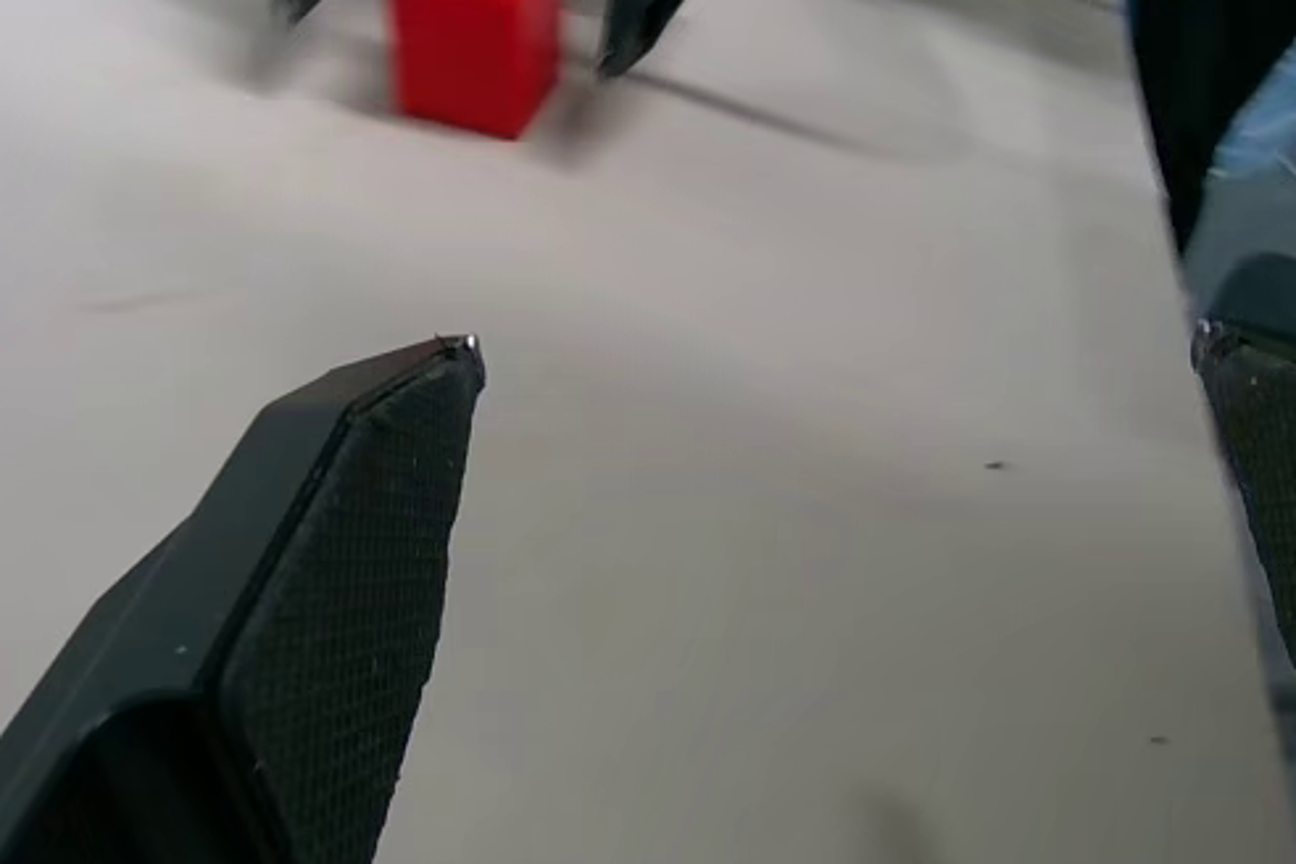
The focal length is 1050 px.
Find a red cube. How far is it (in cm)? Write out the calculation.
Location: (475, 22)
Edge pixels: (391, 18), (560, 25)
Size in the image = √((560 - 391)² + (25 - 18)²) = 169 px
Physical size ≈ 3.7 cm
Depth = focal length · physical size / size in the image = 1050 · 3.7 / 169 = 23.0 cm
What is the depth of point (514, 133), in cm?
23.7
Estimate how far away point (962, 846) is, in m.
0.135
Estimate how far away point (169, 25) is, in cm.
25.2
